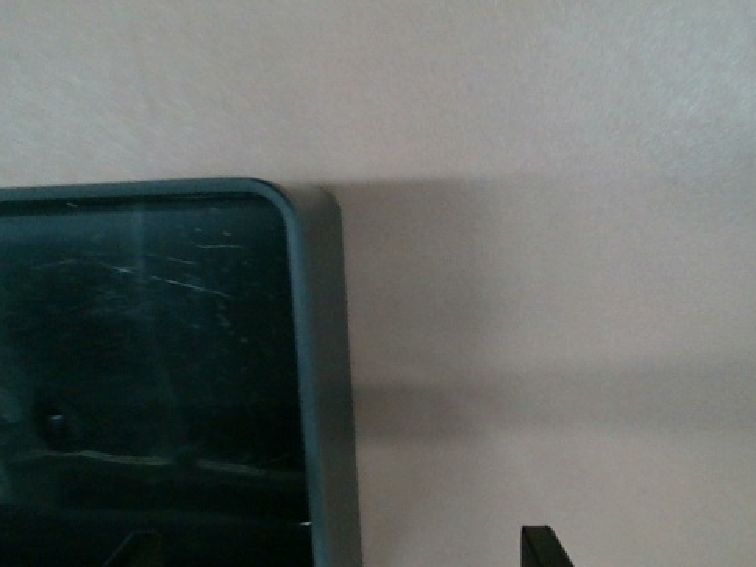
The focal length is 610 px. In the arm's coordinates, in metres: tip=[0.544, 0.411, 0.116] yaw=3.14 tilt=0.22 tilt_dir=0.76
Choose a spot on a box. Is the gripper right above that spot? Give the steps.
Box: at (114, 361)
Spot straight below the gripper: (397, 382)
Gap right in the picture ≈ -0.133 m
Gap up in the picture ≈ 0.008 m
Picture right, in the arm's axes = (cos(yaw), sin(yaw)) = (cos(3.14), sin(3.14)) = (-1.000, 0.002)
Picture up, in the arm's axes = (-sin(yaw), cos(yaw)) = (-0.002, -1.000)
Move = gap right × picture right + gap up × picture up = -0.133 × (-1.000, 0.002) + 0.008 × (-0.002, -1.000) = (0.133, -0.008) m
Goal = tip + move = (0.544, 0.411) + (0.133, -0.008) = (0.677, 0.403) m
Length of the move = √(0.133² + (-0.008)²) = 0.133 m
Lined up (within 0.02 m)? 0.133 ≥ 0.02, so no
